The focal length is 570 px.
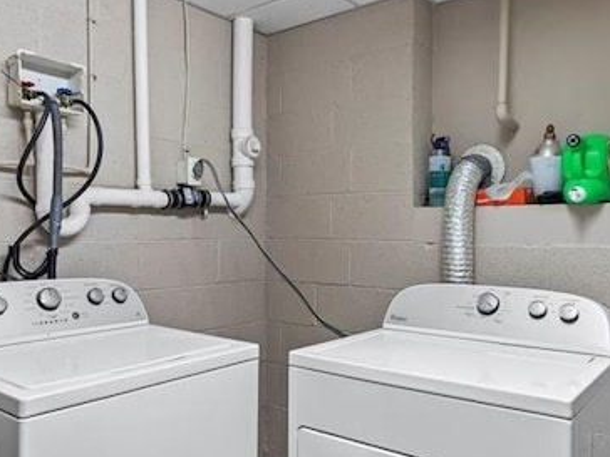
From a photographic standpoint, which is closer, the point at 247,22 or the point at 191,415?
the point at 191,415

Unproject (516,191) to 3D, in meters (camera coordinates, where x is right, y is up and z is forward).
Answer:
(0.72, 0.12, 1.97)

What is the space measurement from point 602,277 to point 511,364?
55 cm

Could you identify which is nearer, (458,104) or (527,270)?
(527,270)

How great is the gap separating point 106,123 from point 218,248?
694 mm

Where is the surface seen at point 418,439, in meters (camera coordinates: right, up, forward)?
(0.25, -0.48, 1.29)

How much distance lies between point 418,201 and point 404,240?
0.16 meters

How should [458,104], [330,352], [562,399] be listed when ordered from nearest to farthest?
1. [562,399]
2. [330,352]
3. [458,104]

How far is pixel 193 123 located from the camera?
2.34m

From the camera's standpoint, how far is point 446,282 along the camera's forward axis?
1.97 metres

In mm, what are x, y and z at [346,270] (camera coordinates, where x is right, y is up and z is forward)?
(169, -175, 2377)

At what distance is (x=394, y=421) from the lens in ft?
4.34

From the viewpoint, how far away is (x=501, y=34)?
2108mm

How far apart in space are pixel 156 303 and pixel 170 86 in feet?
2.78

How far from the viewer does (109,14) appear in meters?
2.04

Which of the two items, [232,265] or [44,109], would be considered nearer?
[44,109]

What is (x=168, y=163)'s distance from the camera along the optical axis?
2245 mm

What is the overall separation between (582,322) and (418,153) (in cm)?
92

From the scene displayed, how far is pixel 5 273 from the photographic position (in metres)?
1.73

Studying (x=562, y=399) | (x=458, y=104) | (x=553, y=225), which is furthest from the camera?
(x=458, y=104)

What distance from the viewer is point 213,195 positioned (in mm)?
2344

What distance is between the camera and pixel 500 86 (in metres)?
2.10

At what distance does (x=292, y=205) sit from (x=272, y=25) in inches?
31.4
